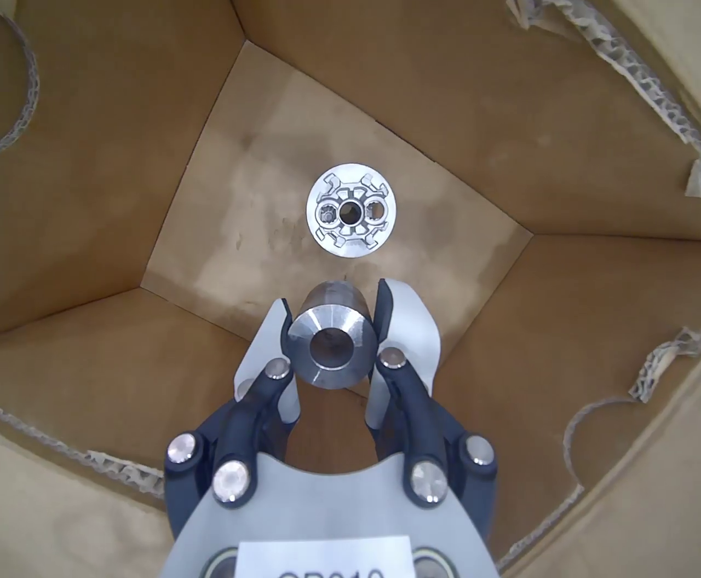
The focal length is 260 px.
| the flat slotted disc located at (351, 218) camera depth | 174 millimetres |
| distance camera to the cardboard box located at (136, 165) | 154 millimetres |
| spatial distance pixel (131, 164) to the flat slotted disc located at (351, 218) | 136 millimetres |
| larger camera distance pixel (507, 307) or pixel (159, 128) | Pixel (507, 307) |
